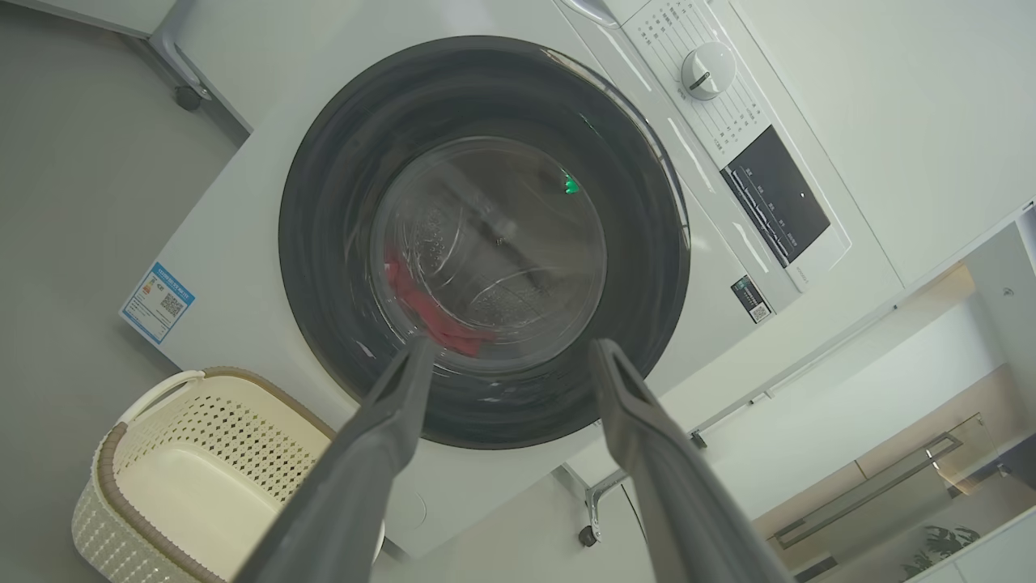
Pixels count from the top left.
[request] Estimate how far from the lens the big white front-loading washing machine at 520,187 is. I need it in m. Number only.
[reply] 0.457
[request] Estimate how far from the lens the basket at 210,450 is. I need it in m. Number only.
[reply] 0.467
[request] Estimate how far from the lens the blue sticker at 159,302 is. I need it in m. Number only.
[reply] 0.466
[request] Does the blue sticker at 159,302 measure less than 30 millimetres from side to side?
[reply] no
